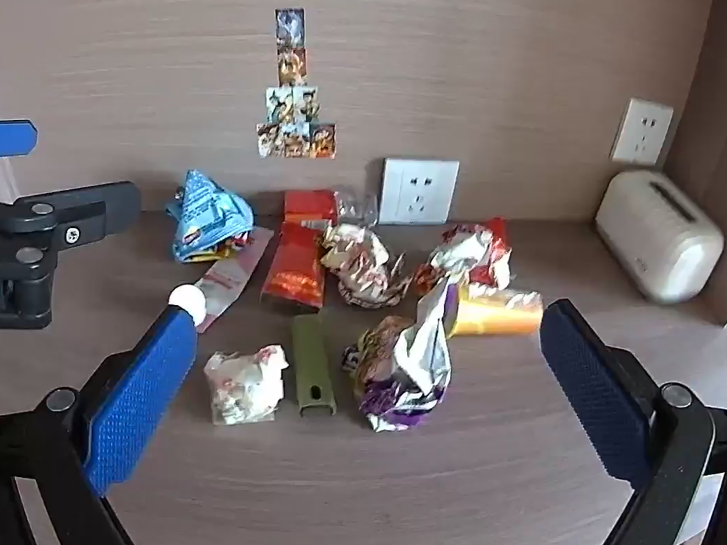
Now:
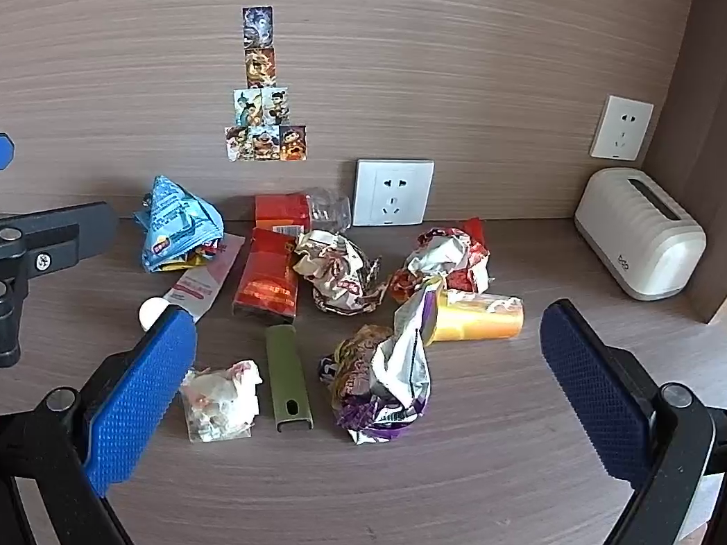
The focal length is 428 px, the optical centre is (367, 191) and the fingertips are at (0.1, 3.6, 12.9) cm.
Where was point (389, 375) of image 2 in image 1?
[411, 361]
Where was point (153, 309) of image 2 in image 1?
[182, 297]
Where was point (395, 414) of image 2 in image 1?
[415, 400]
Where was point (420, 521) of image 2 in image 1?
[435, 508]
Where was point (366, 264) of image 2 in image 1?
[391, 258]
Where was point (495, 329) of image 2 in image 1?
[514, 324]
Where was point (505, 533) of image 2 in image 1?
[518, 524]
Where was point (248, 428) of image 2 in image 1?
[272, 411]
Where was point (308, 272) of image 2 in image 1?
[334, 265]
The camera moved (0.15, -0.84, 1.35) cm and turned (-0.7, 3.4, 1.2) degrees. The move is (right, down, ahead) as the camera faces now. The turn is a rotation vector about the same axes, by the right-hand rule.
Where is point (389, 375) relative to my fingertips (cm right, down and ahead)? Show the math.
Match in image 1: (411, 361)
Lens distortion: too large to triangulate
Estimated depth ≈ 25.0 cm
Right of the camera ≈ 1.4 cm
Down from the camera ≈ 11.5 cm
Offset = (right, down, depth) - fingertips = (1.4, 11.5, 25.0) - (0.1, 3.6, 12.9) = (1.3, 7.9, 12.1) cm
Would closing now pinch that exact spot? no
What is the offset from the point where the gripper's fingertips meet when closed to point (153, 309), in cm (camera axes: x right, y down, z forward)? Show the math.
Match in image 1: (182, 297)
Lens distortion: too large to triangulate
Estimated depth ≈ 29.9 cm
Right of the camera ≈ -17.0 cm
Down from the camera ≈ 9.4 cm
Offset = (right, down, depth) - fingertips = (-17.0, 9.4, 29.9) - (0.1, 3.6, 12.9) = (-17.1, 5.8, 17.0) cm
Would closing now pinch that exact spot? no
